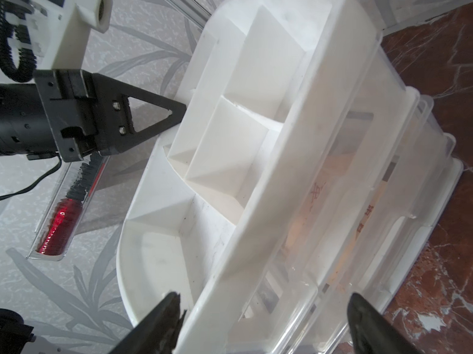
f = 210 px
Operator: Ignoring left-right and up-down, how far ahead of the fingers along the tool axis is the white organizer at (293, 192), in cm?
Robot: 4.2 cm
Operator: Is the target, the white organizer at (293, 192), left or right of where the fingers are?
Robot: right
